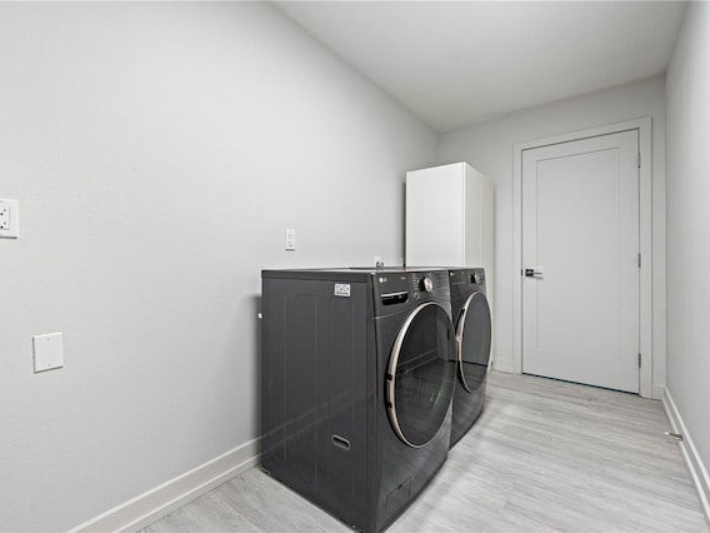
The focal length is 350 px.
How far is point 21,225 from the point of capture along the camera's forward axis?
3.39 feet

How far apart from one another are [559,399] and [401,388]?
72.3 inches

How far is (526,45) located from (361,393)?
7.31 ft

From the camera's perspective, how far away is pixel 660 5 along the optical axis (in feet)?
5.90

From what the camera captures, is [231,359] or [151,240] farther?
[231,359]

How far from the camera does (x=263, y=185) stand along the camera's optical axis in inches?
68.9

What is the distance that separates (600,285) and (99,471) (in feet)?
10.6

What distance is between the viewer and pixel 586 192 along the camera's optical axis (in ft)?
9.25

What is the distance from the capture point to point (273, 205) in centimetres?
180

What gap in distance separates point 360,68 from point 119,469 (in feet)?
8.28

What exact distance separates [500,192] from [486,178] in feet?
0.72

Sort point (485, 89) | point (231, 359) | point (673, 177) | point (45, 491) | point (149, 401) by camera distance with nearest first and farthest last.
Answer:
point (45, 491), point (149, 401), point (231, 359), point (673, 177), point (485, 89)

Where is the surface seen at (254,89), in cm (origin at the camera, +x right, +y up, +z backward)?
(-49, 85, -171)

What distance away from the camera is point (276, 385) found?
158 cm

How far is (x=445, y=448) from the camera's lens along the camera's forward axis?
1.67 m

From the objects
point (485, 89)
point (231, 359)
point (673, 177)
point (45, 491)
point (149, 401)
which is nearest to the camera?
point (45, 491)

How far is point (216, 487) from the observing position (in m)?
1.53

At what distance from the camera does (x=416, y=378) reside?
1392mm

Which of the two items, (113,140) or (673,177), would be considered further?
(673,177)

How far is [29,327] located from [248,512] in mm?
1003

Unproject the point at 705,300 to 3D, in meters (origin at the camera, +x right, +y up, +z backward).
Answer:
(1.43, -0.14, -1.45)

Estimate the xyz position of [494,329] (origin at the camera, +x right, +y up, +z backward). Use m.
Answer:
(1.29, -0.58, -3.27)
